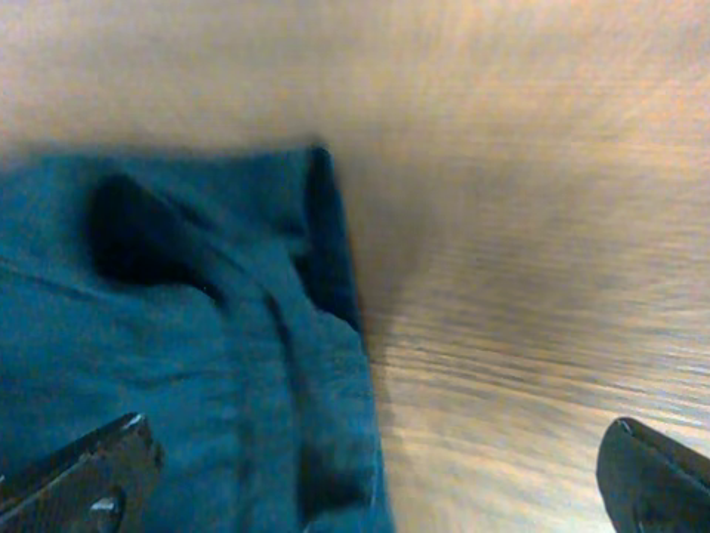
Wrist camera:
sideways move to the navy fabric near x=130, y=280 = left 9.4 cm
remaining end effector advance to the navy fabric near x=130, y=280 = 9.0 cm
